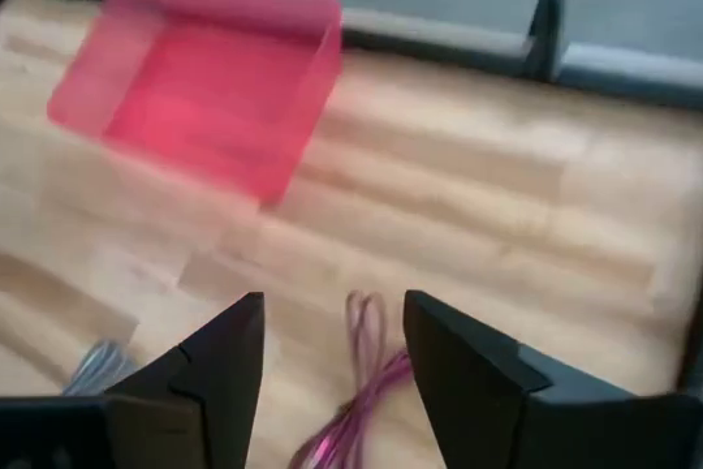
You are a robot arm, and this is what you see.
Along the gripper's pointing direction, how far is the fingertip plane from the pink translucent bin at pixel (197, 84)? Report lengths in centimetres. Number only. 39.5
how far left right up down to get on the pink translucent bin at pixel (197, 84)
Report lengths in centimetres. left by 12.2, then up by 4.9
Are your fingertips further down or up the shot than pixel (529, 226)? down
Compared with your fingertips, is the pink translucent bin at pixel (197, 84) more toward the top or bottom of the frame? top
